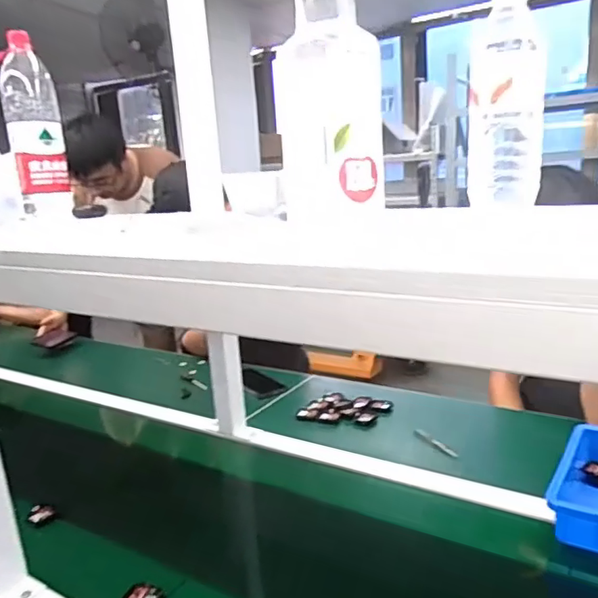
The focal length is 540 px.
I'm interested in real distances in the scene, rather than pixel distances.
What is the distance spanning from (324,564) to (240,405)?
0.361 meters

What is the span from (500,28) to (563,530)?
58.7 cm

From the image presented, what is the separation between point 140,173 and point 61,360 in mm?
646

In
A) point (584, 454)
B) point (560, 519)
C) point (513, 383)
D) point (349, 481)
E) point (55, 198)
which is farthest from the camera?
point (513, 383)

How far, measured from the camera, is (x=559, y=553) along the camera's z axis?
0.743 metres

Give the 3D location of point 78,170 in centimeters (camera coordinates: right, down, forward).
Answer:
(-63.1, -36.5, 155.5)

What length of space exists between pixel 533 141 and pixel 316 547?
0.846m

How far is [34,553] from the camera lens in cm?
70.8

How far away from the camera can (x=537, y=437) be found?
3.697ft

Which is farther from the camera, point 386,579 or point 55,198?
point 386,579

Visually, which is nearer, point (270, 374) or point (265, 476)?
point (265, 476)

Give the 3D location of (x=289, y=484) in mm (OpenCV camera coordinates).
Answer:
(-19, 363, 1044)

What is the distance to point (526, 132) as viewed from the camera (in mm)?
533

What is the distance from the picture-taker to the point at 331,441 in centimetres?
104.7

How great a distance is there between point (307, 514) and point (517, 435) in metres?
0.473

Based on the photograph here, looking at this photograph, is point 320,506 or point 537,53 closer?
point 537,53

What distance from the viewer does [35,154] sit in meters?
0.919

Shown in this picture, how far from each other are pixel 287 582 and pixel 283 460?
236 millimetres

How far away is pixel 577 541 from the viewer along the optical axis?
0.648m

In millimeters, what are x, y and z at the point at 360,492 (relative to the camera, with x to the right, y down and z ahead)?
(124, 389, 1065)

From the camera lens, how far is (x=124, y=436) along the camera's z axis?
211.4cm

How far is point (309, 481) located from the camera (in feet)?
3.438

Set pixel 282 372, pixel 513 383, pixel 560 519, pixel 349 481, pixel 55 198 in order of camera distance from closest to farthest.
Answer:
pixel 560 519, pixel 55 198, pixel 349 481, pixel 513 383, pixel 282 372
